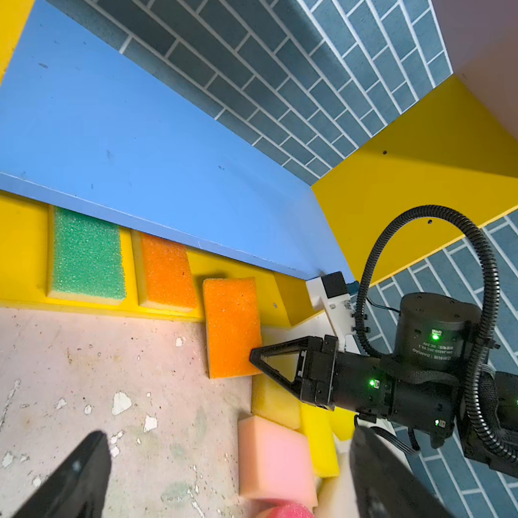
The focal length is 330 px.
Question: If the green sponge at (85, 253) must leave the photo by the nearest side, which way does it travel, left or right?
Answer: left

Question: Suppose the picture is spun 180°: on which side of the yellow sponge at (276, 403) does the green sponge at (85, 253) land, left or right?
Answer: right

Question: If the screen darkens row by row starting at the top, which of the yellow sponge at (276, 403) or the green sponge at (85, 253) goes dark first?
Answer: the green sponge

